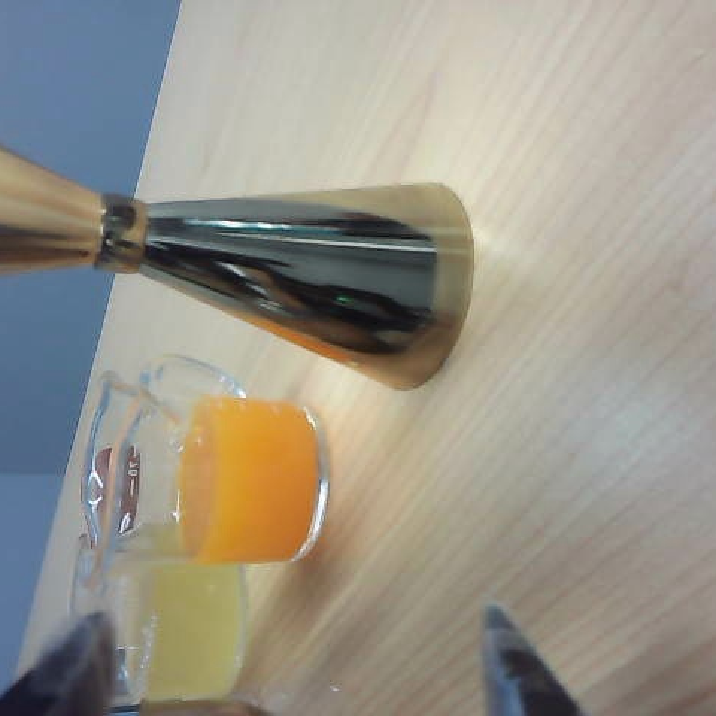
Work out how the tool tip must move in its own frame to touch the gold jigger at 358,275. (in cm) No need to be exact. Write numbers in words.
Answer:
right by one centimetre, up by two centimetres and forward by seven centimetres
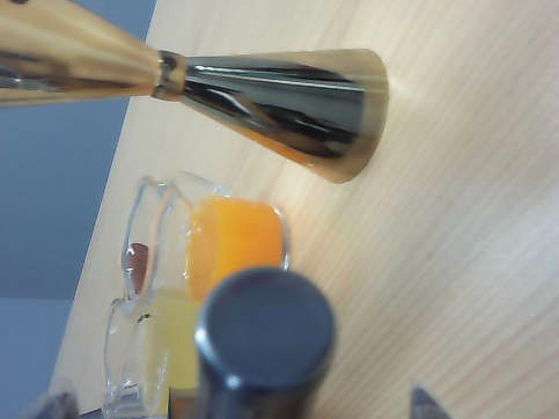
Work out how the tool tip must move in its own frame to touch the gold jigger at 314,105. (in cm) No need to be exact. Write numbers in words.
Answer:
right by one centimetre, up by one centimetre and forward by eleven centimetres
